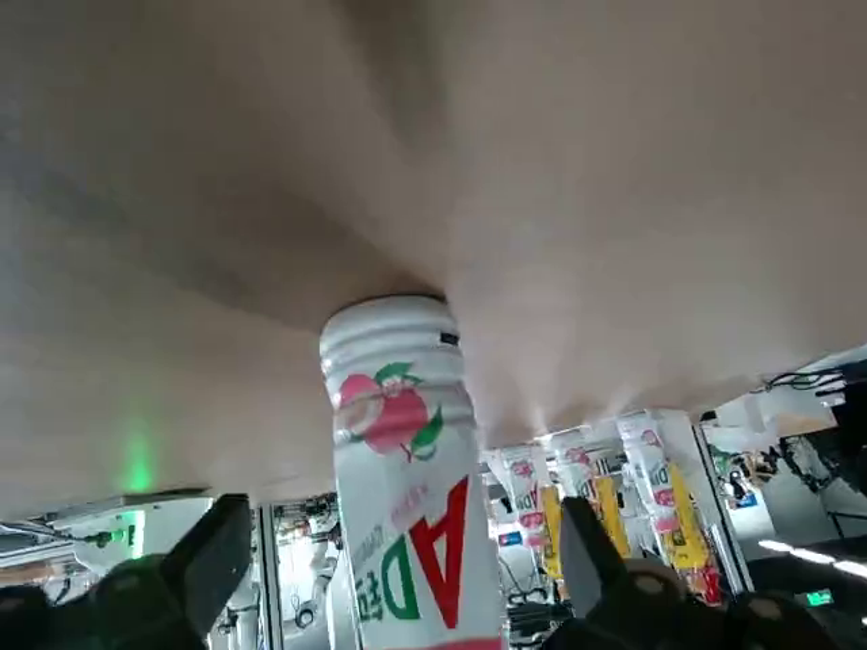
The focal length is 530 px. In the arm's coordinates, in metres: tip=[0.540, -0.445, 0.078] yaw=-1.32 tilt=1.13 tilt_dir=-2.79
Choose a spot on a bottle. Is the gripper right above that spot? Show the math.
Bottle: at (408, 500)
Where the gripper would land: (363, 251)
Offset right in the picture ≈ -0.003 m
Offset up in the picture ≈ -0.044 m
Picture right, in the arm's axes = (cos(yaw), sin(yaw)) = (cos(-1.32), sin(-1.32)) = (0.248, -0.969)
Picture up, in the arm's axes = (-sin(yaw), cos(yaw)) = (0.969, 0.248)
Move = offset right × picture right + offset up × picture up = -0.003 × (0.248, -0.969) + (-0.044) × (0.969, 0.248) = (-0.043, -0.008) m
Target = tip + move = (0.540, -0.445) + (-0.043, -0.008) = (0.497, -0.453) m
Distance to move = √((-0.043)² + (-0.008)²) = 0.044 m
Lined up (within 0.02 m)? 0.044 ≥ 0.02, so no
